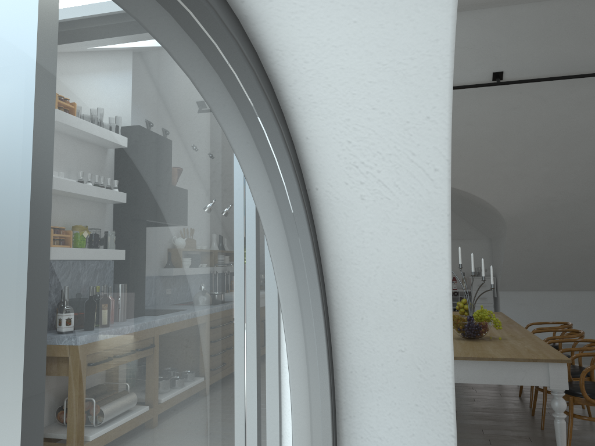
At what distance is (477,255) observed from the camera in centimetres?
1009

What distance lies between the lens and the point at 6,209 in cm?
1571

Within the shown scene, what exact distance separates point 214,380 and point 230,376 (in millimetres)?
1172

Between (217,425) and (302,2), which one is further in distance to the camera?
(217,425)

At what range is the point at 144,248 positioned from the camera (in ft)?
109

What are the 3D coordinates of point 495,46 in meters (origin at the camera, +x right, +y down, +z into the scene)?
(2.23, -1.82, 5.81)

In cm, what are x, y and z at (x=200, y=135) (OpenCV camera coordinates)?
(-608, -453, 3218)

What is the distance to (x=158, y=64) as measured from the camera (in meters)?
32.3

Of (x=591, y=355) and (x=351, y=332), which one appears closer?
(x=351, y=332)

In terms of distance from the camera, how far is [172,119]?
108 ft

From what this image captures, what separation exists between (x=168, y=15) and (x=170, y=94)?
18.1 meters

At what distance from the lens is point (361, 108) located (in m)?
0.79

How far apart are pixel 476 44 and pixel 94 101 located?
103 ft

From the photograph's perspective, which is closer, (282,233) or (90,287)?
(282,233)

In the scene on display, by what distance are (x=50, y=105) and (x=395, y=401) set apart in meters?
17.1

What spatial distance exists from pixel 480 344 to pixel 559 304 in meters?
5.82

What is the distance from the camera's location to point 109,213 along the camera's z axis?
33.6 meters

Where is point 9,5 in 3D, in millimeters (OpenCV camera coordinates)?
(-8329, -5837, 14871)

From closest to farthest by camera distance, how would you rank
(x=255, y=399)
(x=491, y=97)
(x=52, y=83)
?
(x=491, y=97) → (x=255, y=399) → (x=52, y=83)

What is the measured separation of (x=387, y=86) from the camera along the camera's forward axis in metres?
0.74

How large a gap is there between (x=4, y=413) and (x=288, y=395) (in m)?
8.36

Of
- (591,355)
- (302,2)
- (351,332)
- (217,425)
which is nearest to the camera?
(302,2)

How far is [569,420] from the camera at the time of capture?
382 centimetres
